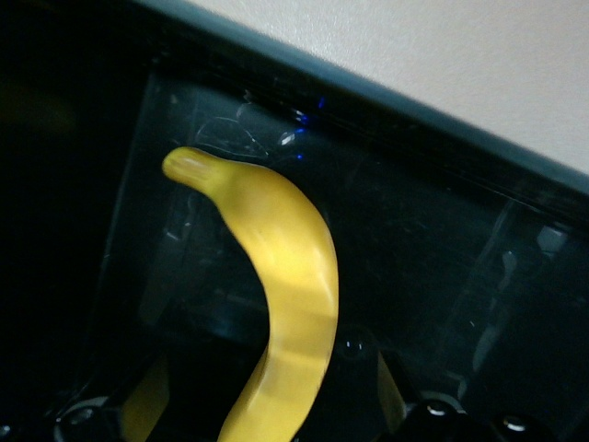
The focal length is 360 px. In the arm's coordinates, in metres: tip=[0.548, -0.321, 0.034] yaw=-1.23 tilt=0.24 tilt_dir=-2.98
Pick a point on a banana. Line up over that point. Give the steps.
Banana: at (281, 277)
Going straight down, the gripper lands at: (275, 355)
Offset right in the image: about 0.004 m
Offset up in the image: about 0.040 m
Image right, in the arm's axes = (cos(yaw), sin(yaw)) = (cos(-1.23), sin(-1.23)) = (0.334, -0.942)
Image up, in the arm's axes = (-sin(yaw), cos(yaw)) = (0.942, 0.334)
Move = offset right * image right + offset up * image up = 0.004 * (0.334, -0.942) + 0.040 * (0.942, 0.334) = (0.039, 0.010) m
Goal = tip + move = (0.548, -0.321) + (0.039, 0.010) = (0.587, -0.311) m
Length of the move = sqrt(0.039^2 + 0.010^2) = 0.040 m
Lined up before moving (within 0.02 m)? 0.040 >= 0.02, so no
